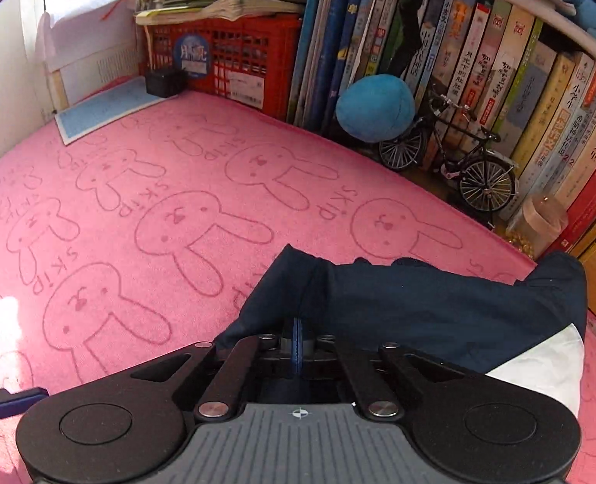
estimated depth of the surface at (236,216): 9 inches
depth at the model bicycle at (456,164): 10 inches
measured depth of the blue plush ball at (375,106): 9 inches
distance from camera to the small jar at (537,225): 9 inches
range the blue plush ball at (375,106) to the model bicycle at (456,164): 4 inches
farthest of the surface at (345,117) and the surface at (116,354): the surface at (345,117)
